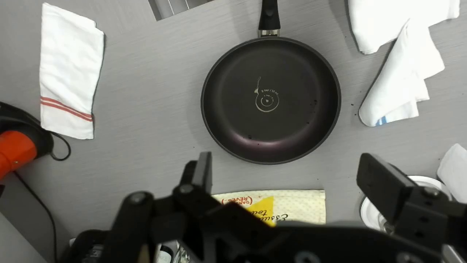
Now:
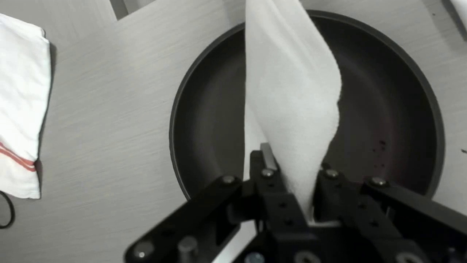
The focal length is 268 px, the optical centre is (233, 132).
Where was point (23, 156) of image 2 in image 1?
[82, 111]
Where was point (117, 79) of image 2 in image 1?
[155, 60]
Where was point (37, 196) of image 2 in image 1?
[92, 137]
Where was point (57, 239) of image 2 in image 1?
[107, 165]
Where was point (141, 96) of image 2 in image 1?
[173, 72]
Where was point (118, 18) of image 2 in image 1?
[157, 20]
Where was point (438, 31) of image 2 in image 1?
[345, 45]
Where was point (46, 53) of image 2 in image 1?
[102, 41]
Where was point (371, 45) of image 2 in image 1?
[313, 55]
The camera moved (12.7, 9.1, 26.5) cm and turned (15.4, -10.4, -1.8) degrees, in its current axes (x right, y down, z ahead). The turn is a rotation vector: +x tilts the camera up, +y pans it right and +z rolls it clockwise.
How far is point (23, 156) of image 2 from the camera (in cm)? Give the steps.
Match in image 1: (82, 111)
Lens distortion: small
With the camera's turn undone = (82, 111) rotated by (-15.4, 10.4, 1.8) degrees = (139, 179)
Shift in x = 139 − 23 = 116 px
Pixels from centre = 139 − 233 = -94 px
Depth = (focal length × move right − pixels from centre × move ahead) / shift = (268 × 12.7 − (-94) × 26.5) / 116 = (3403.6 − (-2491)) / 116 = 5894.6 / 116 = 50.8 cm
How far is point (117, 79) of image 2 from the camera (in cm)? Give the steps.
Match in image 1: (155, 60)
Lens distortion: small
With the camera's turn undone = (155, 60) rotated by (-15.4, 10.4, 1.8) degrees = (209, 134)
Shift in x = 209 − 117 = 92 px
Pixels from centre = 209 − 233 = -24 px
Depth = (focal length × move right − pixels from centre × move ahead) / shift = (268 × 12.7 − (-24) × 26.5) / 92 = (3403.6 − (-636)) / 92 = 4039.6 / 92 = 43.9 cm
